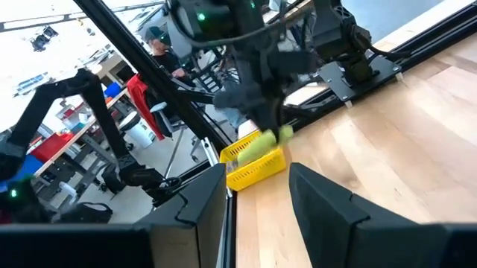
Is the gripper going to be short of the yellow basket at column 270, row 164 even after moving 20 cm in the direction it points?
yes
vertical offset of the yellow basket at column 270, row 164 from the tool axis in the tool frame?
17.7 cm down
